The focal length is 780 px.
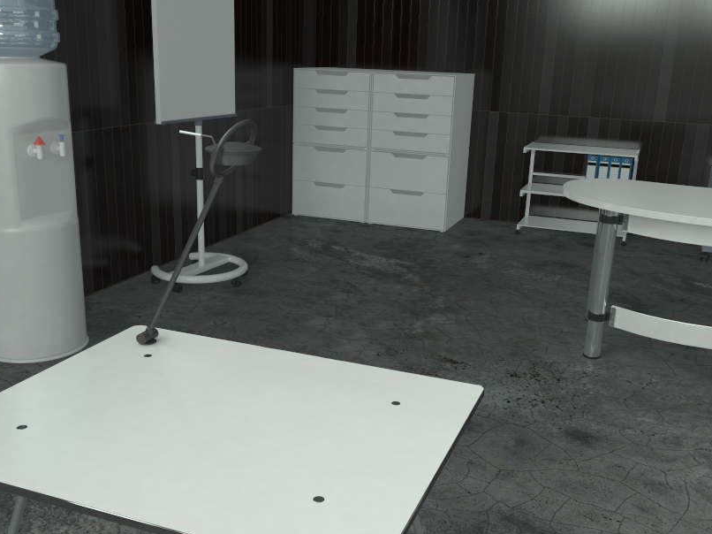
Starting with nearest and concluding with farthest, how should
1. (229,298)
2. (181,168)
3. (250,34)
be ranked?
(229,298) → (181,168) → (250,34)

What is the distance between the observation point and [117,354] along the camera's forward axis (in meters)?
1.81

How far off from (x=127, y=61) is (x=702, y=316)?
3.41m

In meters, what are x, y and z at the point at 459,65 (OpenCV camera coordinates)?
(0.82, -1.59, 6.14)

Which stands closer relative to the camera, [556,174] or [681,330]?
[681,330]

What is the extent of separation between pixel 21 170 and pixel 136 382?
5.97 feet

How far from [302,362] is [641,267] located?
153 inches

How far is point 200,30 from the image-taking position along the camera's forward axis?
13.6 feet

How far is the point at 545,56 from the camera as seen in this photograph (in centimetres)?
589

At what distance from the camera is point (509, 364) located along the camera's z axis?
350 cm

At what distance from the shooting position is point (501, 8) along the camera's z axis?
5.92 metres

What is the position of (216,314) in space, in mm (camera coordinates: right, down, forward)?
(-710, 240, 4029)

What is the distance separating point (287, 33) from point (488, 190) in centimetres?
201

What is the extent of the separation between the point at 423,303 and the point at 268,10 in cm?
266

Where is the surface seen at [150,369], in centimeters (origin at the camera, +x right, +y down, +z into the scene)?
(-45, 22, 174)

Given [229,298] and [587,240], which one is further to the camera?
[587,240]

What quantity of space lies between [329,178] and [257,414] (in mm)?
4722

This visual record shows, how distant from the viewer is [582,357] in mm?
3597

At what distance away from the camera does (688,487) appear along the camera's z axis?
2567 mm

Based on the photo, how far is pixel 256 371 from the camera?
5.70 ft

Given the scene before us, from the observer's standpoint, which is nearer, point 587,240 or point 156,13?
point 156,13

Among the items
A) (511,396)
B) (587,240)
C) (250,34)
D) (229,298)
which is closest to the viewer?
(511,396)

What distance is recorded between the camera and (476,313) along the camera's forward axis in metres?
4.15
